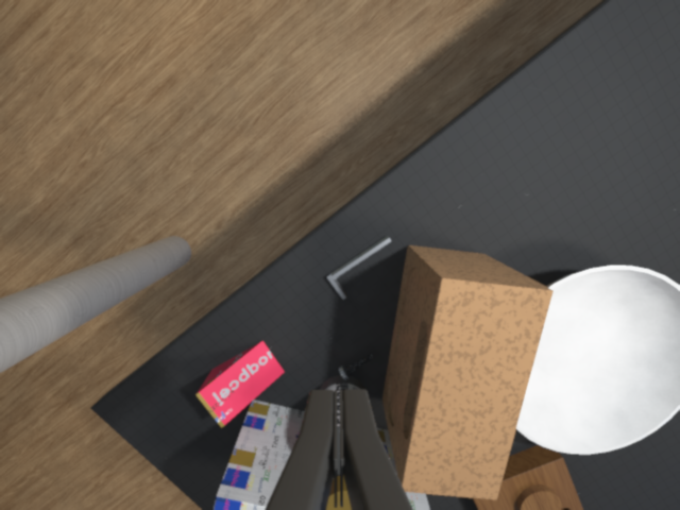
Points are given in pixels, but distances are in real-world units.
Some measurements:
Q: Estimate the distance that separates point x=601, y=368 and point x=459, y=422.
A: 0.218 meters.
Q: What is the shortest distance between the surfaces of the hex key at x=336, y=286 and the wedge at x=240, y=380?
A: 0.093 meters.
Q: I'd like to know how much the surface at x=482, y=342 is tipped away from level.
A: 0°.
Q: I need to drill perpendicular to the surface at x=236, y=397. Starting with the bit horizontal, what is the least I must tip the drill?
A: 55°.
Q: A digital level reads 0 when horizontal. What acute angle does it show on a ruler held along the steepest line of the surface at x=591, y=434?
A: 56°.
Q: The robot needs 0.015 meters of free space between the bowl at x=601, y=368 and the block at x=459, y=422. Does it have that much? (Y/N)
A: N.
